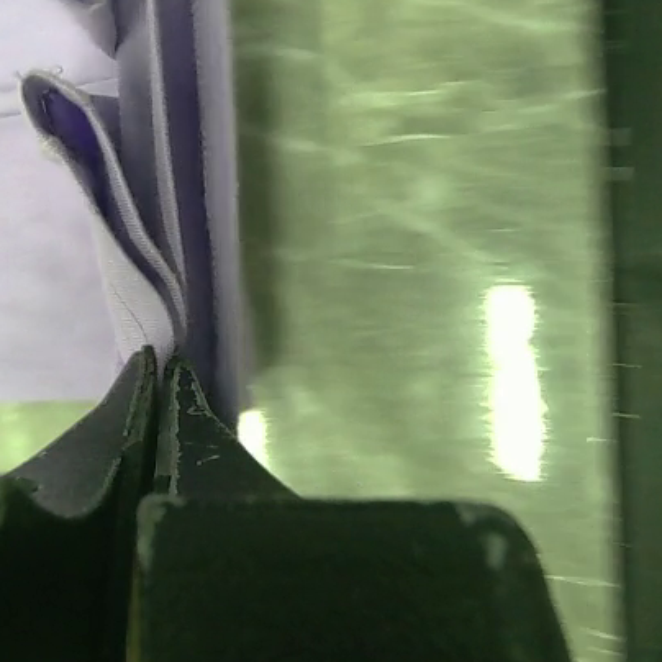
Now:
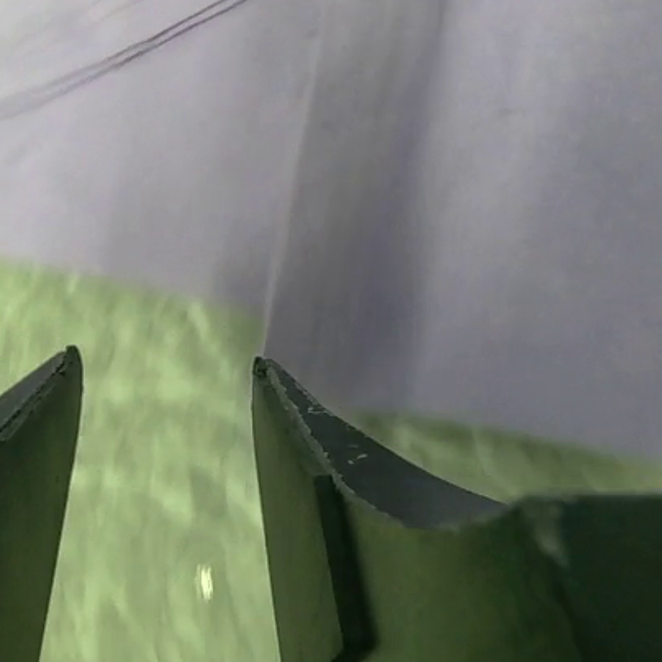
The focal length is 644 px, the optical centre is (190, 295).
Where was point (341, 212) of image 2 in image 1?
out of view
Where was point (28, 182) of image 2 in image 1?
out of view
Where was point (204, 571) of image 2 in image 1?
out of view
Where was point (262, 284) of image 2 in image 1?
out of view
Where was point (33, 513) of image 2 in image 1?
on the gripper
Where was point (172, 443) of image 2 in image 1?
out of view
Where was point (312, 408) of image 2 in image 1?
on the gripper
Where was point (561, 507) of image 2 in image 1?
on the gripper
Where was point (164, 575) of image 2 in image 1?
out of view
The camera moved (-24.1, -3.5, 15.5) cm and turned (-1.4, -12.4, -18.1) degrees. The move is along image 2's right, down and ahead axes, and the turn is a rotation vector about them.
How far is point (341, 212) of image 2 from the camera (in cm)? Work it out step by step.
In image 1: out of view, so can't triangulate
Depth by eye ≈ 19.8 cm
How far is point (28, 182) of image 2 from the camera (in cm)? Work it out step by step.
In image 1: out of view, so can't triangulate
Depth by eye ≈ 25.1 cm
